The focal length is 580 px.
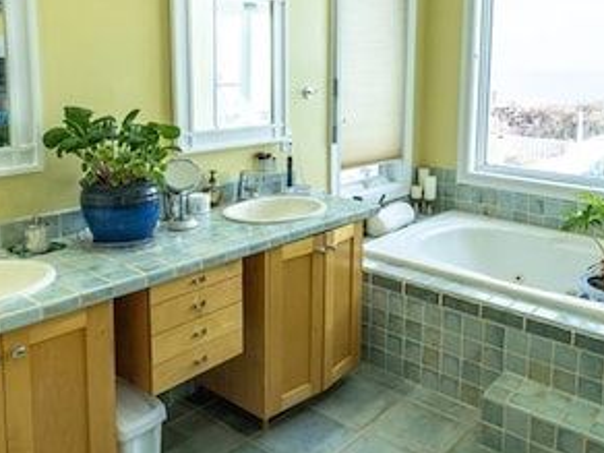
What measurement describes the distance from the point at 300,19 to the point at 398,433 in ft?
6.47

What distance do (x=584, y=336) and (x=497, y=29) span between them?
6.75 ft

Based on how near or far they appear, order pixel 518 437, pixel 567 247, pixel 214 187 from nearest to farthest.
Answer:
pixel 518 437
pixel 214 187
pixel 567 247

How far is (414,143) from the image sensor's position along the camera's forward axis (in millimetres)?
3831

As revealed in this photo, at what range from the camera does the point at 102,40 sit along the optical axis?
7.28 ft

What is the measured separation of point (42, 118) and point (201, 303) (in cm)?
84

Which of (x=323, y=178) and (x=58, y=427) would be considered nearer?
(x=58, y=427)

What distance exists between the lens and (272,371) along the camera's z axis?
7.98 feet

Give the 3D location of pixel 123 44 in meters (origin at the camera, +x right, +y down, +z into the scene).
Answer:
(-0.67, -0.71, 2.28)

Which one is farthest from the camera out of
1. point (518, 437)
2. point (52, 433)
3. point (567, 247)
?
point (567, 247)

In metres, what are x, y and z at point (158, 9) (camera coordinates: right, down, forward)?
(-0.57, -0.88, 2.34)

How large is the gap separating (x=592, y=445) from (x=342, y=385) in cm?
114

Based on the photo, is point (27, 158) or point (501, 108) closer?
point (27, 158)

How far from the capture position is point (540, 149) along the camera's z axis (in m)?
3.37

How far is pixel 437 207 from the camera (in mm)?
3838

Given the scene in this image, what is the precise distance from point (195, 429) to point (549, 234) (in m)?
2.11

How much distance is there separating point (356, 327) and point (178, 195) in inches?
40.8

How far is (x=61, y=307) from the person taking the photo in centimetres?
173

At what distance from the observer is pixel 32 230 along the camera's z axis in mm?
2097

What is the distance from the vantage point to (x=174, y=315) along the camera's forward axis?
2.04m

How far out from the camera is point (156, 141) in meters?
2.13

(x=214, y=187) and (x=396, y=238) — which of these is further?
(x=396, y=238)

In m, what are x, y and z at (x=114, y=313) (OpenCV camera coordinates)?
(-0.60, 0.27, 2.12)
